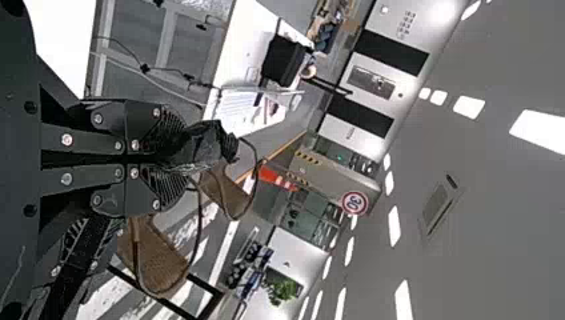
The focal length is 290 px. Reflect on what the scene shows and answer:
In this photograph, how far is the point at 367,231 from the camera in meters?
7.21

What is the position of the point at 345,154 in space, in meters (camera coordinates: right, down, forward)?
(2.297, -0.181, 10.555)

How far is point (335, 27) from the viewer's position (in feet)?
16.97

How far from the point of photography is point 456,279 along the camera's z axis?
2770mm

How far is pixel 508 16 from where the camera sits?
4.87 m

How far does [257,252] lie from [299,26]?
6.52 meters

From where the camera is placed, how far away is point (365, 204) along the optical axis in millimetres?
4816

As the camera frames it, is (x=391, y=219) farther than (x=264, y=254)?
No

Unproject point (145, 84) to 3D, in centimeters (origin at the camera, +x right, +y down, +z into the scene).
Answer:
(-81.6, -44.3, 171.0)

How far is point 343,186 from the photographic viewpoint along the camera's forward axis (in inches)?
318.96

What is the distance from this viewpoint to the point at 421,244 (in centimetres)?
390.6

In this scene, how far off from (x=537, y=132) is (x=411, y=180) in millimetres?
3330

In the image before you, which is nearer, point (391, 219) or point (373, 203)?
point (391, 219)

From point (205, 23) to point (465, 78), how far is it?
5.95 meters

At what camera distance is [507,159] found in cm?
288.0

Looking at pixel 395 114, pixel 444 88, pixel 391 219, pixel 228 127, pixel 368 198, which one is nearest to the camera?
pixel 228 127

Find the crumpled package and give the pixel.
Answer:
(203, 146)

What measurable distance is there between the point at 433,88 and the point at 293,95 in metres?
7.62
